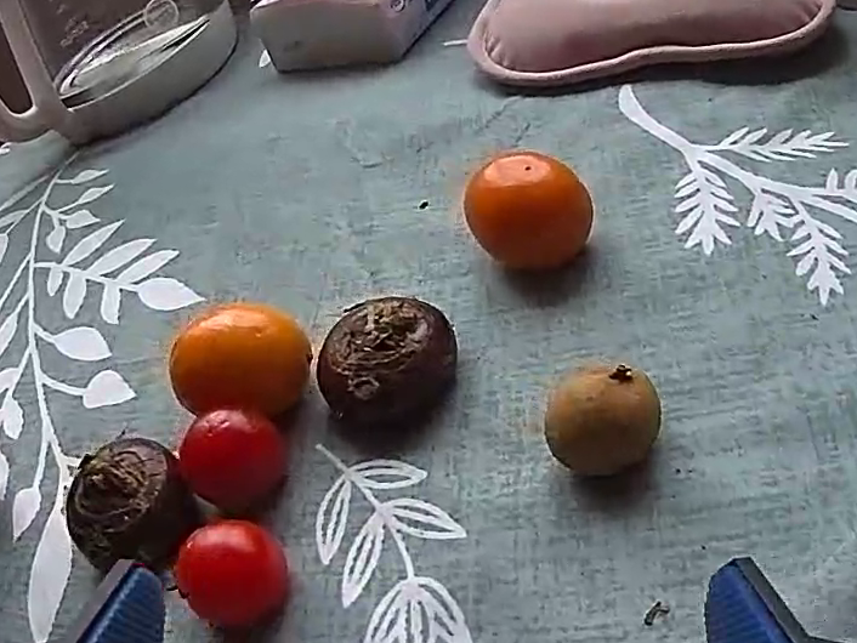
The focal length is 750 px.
Operator: width of the small brown fruit at (601, 417) (centimetres)? Reply in plain English.
Robot: My estimate is 2.8cm.
Operator: How far is the small brown fruit at (601, 417) from me, looking through this camera (centimetres)? Reply in plain English.
Robot: Close to 16.8cm.
